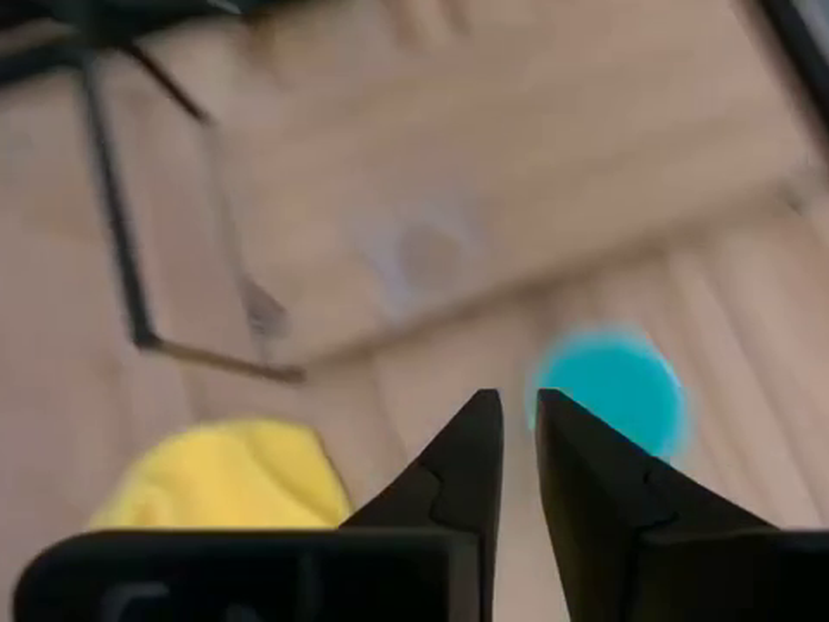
**Measure the gap from the fingertips to the cyan mug at x=610, y=393. Measure in centimetres.**
~22.2 centimeters.

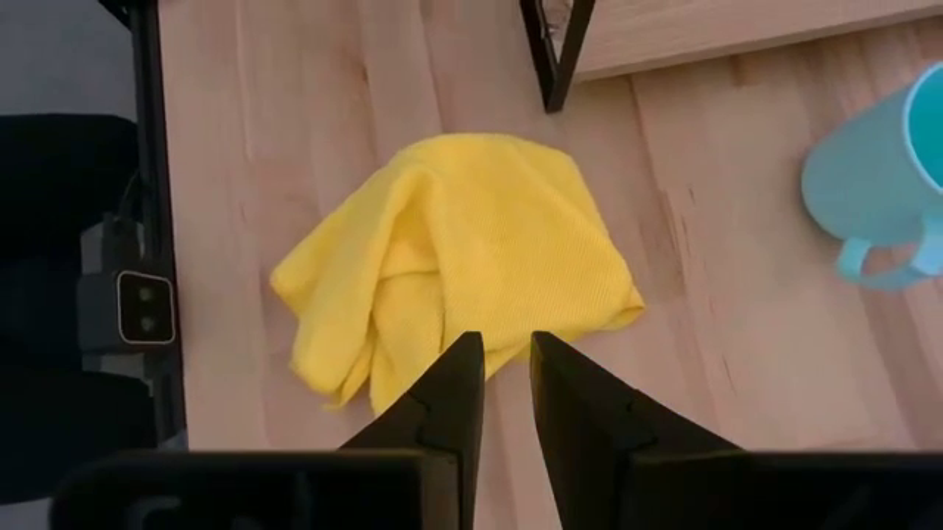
**Measure the gap from the fingertips to the yellow cloth at x=441, y=258. Measure in centimetres.**
~16.5 centimeters.

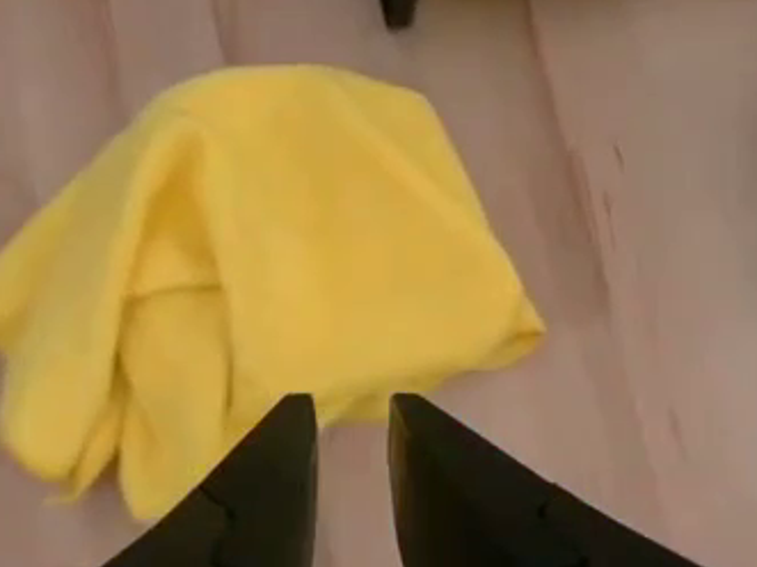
**Measure the gap from the fingertips to the yellow cloth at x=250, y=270. Measure in centimetres.**
~16.8 centimeters.

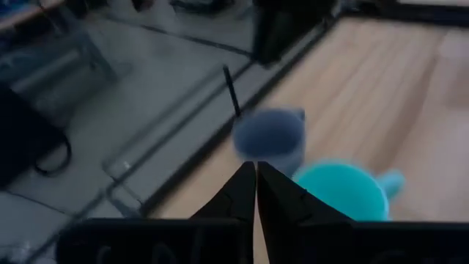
**Measure the gap from the fingertips to the cyan mug at x=341, y=191. Measure in centimetres.**
~18.1 centimeters.

